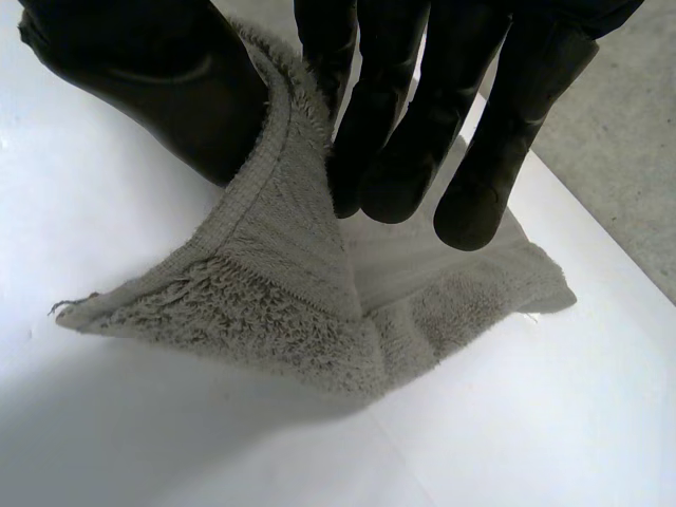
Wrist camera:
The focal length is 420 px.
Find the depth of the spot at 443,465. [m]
about 0.201 m
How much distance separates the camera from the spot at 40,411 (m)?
about 0.137 m
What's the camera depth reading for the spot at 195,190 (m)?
about 0.221 m
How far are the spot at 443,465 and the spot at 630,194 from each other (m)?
about 0.536 m
